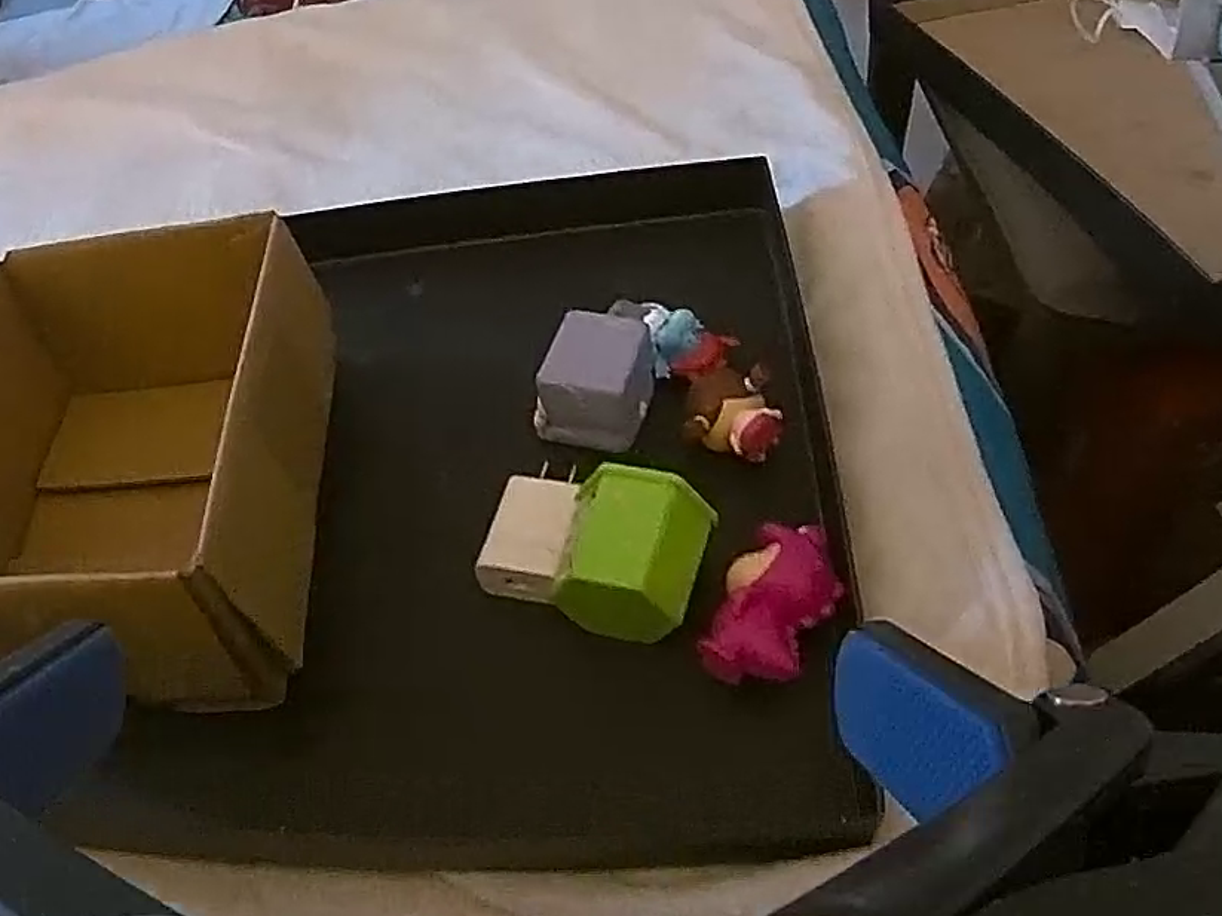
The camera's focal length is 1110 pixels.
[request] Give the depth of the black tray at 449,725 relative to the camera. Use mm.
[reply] roughly 385 millimetres
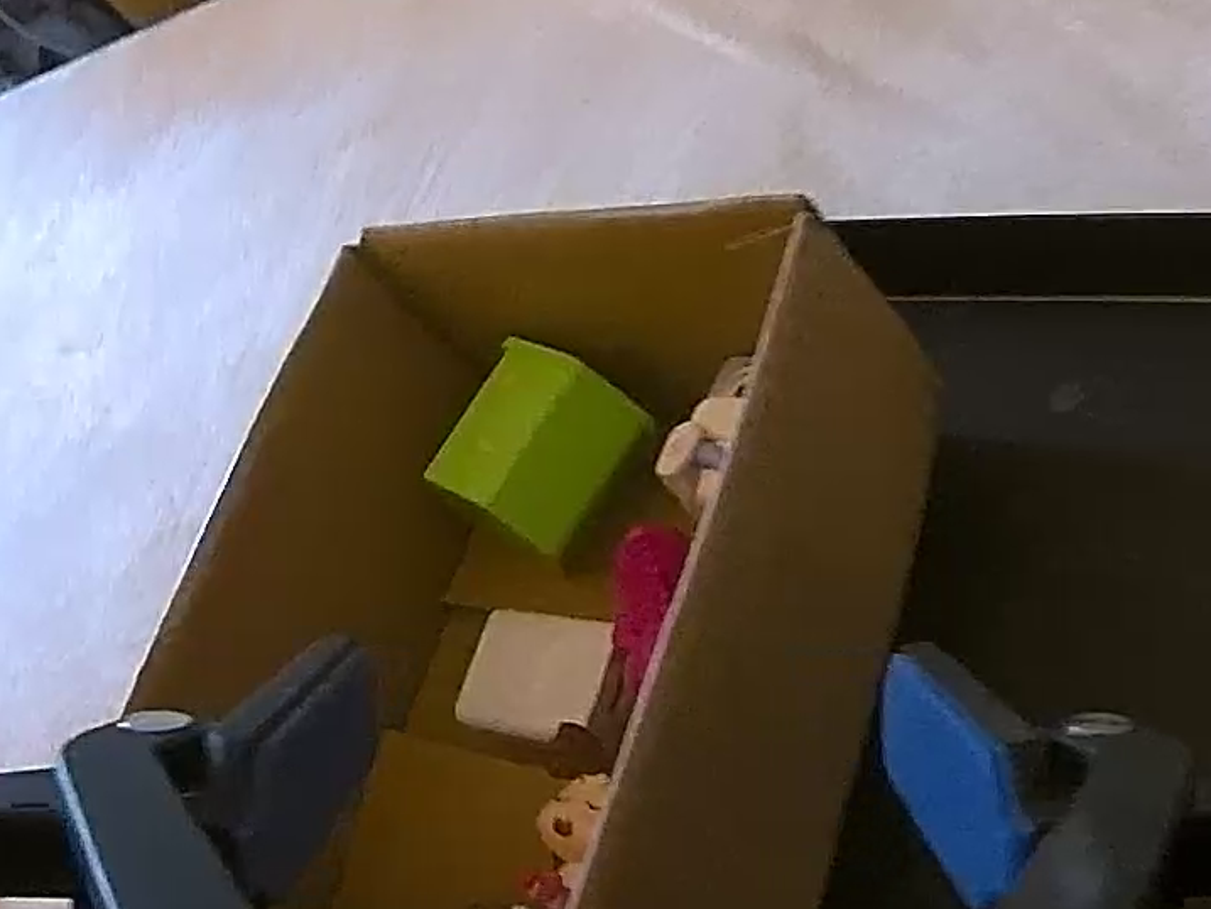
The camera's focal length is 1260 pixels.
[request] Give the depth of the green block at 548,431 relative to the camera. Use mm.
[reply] roughly 329 millimetres
